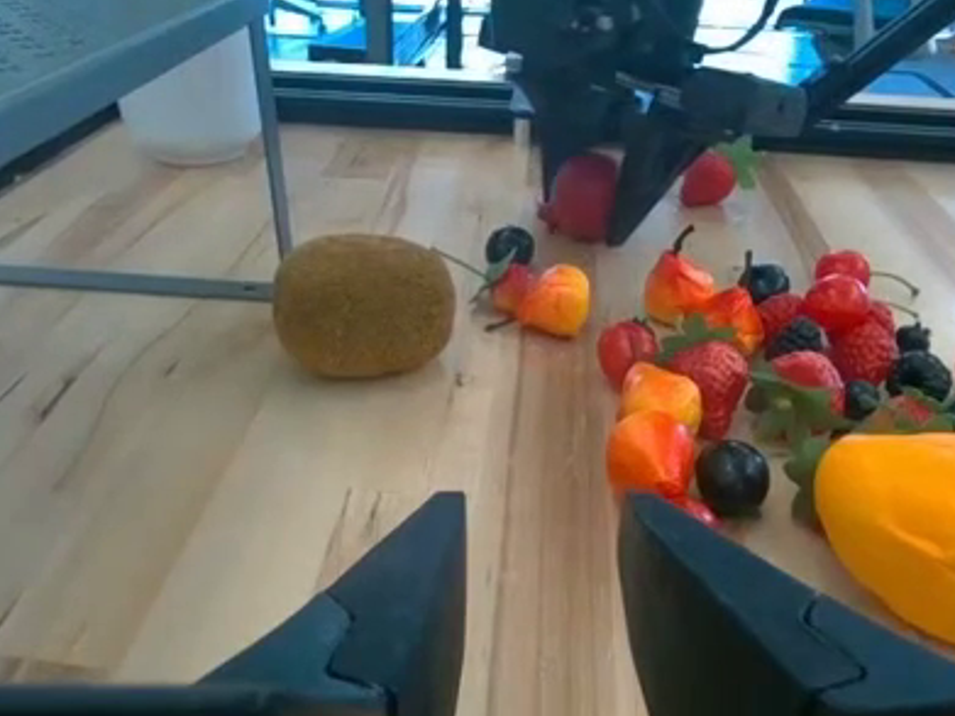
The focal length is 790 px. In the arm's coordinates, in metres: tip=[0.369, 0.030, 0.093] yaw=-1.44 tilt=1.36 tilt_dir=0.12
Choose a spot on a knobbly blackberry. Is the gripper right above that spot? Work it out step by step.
Knobbly blackberry: at (922, 372)
Where the gripper would land: below the picture
Gap right in the picture ≈ 0.163 m
Gap up in the picture ≈ 0.183 m
Picture right, in the arm's axes = (cos(yaw), sin(yaw)) = (cos(-1.44), sin(-1.44)) = (0.130, -0.991)
Picture up, in the arm's axes = (-sin(yaw), cos(yaw)) = (0.991, 0.130)
Move = gap right · picture right + gap up · picture up = 0.163 · (0.130, -0.991) + 0.183 · (0.991, 0.130) = (0.203, -0.138) m
Target = tip + move = (0.369, 0.030) + (0.203, -0.138) = (0.572, -0.108) m
Distance to move = √(0.203² + (-0.138)²) = 0.245 m
Lined up (within 0.02 m)? 0.245 ≥ 0.02, so no
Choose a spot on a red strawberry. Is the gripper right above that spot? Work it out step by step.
Red strawberry: at (709, 184)
Where the gripper would land: below the picture
Gap right in the picture ≈ 0.126 m
Gap up in the picture ≈ 0.382 m
Picture right, in the arm's axes = (cos(yaw), sin(yaw)) = (cos(-1.44), sin(-1.44)) = (0.130, -0.991)
Picture up, in the arm's axes = (-sin(yaw), cos(yaw)) = (0.991, 0.130)
Move = gap right · picture right + gap up · picture up = 0.126 · (0.130, -0.991) + 0.382 · (0.991, 0.130) = (0.395, -0.075) m
Target = tip + move = (0.369, 0.030) + (0.395, -0.075) = (0.764, -0.045) m
Distance to move = √(0.395² + (-0.075)²) = 0.402 m
Lined up (within 0.02 m)? 0.402 ≥ 0.02, so no
